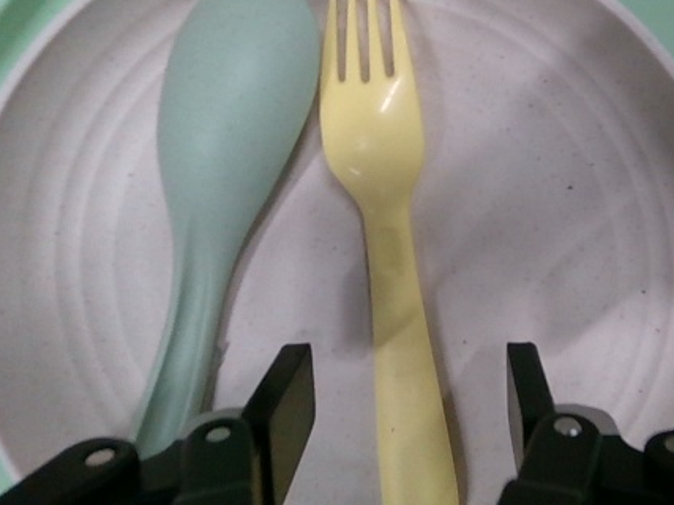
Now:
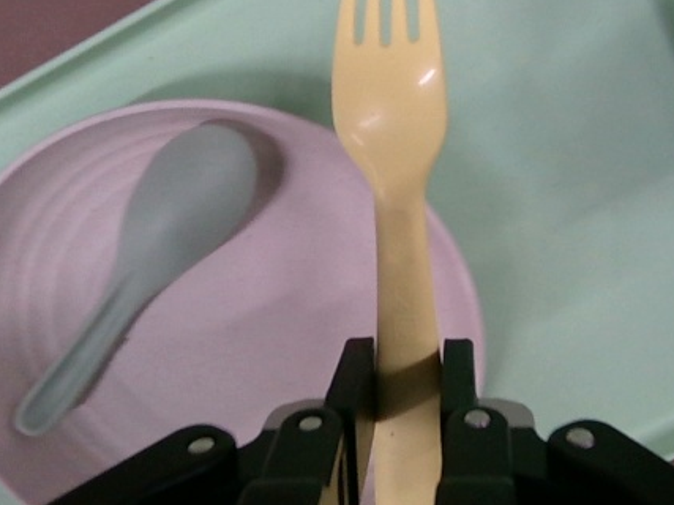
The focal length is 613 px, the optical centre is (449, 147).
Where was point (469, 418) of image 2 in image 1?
on the gripper
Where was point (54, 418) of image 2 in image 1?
hidden
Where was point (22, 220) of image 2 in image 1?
[44, 210]
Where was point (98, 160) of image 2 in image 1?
[112, 97]
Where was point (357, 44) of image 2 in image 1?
moved
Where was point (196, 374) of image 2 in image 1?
[330, 371]
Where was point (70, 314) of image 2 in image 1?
[146, 332]
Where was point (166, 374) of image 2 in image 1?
hidden
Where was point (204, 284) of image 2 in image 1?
[300, 237]
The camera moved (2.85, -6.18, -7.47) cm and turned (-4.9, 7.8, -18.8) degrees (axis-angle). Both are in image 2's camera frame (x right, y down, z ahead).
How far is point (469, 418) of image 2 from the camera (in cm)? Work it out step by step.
Match in image 1: it moves with the camera, so can't triangulate
Depth ~ 11.7 cm
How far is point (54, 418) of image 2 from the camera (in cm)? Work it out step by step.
Match in image 1: hidden, so can't triangulate
Depth ~ 23.8 cm
